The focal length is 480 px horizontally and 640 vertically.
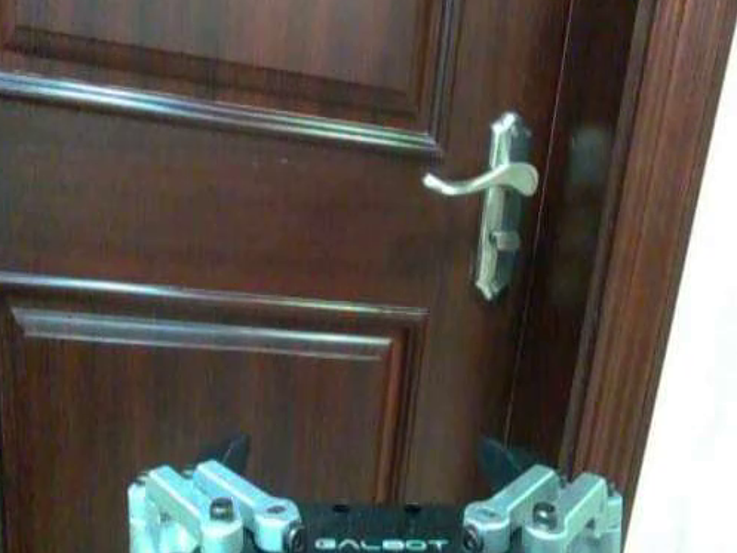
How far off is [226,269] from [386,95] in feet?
0.67

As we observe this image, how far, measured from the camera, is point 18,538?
1.567ft

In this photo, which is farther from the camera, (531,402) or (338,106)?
(531,402)

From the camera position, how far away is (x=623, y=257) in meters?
0.43

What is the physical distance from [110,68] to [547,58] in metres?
0.42

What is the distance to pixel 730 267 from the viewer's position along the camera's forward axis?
0.48m

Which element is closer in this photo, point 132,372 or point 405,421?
point 132,372

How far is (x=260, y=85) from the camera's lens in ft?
1.48

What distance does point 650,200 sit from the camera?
427 millimetres

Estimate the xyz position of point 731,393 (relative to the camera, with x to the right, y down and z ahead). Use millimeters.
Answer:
(369, 90, 506)

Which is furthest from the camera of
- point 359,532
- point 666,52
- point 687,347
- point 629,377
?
point 687,347

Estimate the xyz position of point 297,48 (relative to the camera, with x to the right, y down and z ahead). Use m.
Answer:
(-0.068, -0.161, 0.454)

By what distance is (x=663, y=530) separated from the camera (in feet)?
1.70

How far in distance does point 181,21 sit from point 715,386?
0.58m

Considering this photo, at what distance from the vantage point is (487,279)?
20.56 inches

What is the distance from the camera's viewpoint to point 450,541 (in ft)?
0.43

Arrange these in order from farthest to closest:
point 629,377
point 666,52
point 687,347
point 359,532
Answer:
point 687,347
point 629,377
point 666,52
point 359,532

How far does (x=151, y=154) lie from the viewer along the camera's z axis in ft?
1.45

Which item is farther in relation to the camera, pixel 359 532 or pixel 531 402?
pixel 531 402

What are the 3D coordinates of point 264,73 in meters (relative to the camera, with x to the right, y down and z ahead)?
(-0.098, -0.144, 0.451)

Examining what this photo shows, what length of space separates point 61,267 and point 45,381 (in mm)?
90

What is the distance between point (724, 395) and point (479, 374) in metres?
0.24

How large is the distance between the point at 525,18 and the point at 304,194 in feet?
0.85
